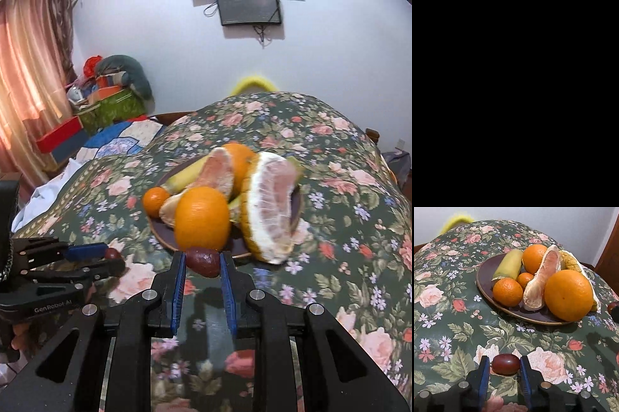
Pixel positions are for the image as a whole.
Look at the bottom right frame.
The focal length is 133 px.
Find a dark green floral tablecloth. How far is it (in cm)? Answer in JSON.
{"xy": [423, 325], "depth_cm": 13.3}
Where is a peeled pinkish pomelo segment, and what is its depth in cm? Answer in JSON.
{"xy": [545, 274], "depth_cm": 16.0}
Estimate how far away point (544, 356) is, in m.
0.140
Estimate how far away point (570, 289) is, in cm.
12.7
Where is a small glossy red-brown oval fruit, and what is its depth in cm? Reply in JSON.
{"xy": [506, 365], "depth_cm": 11.5}
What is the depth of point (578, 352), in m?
0.144
